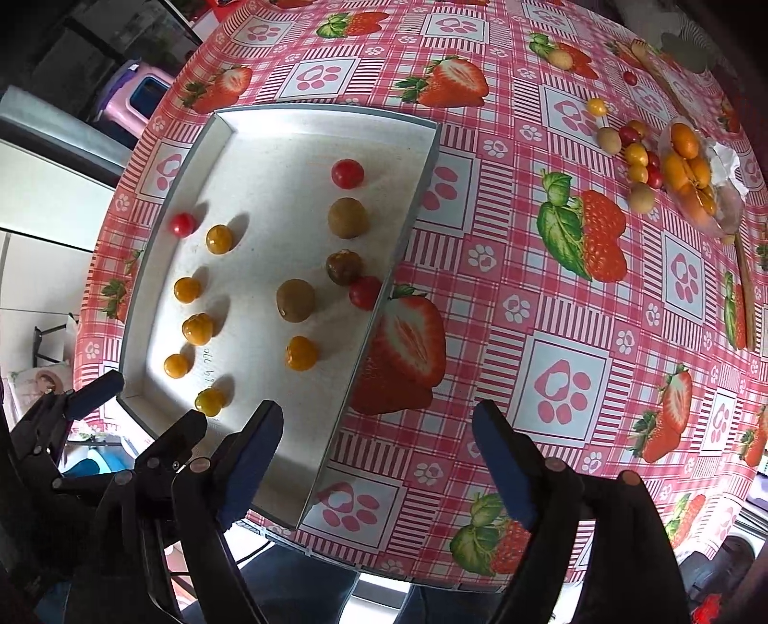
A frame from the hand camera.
How wide is the brownish round fruit at 294,293, so I know how far to open the claw? Tell me briefly.
Looks like 2.4 centimeters.
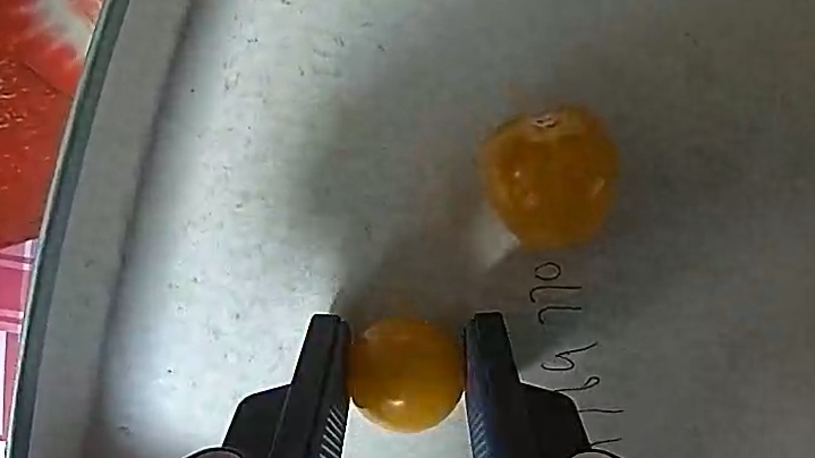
How wide is the small orange fruit at 549,166, so I know how far to open the claw? Tell me briefly.
Looks like 2.4 centimeters.
